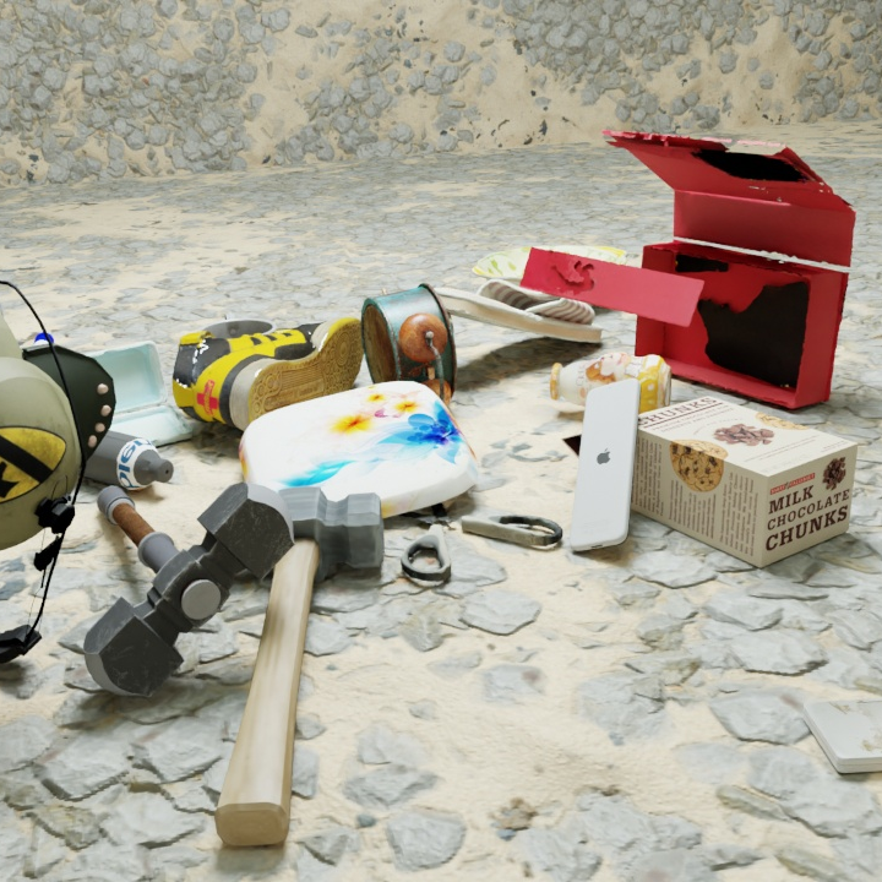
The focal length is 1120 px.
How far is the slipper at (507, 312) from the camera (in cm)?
122.0
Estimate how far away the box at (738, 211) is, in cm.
106.1
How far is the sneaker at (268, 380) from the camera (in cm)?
112.0
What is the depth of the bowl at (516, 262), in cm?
145.3
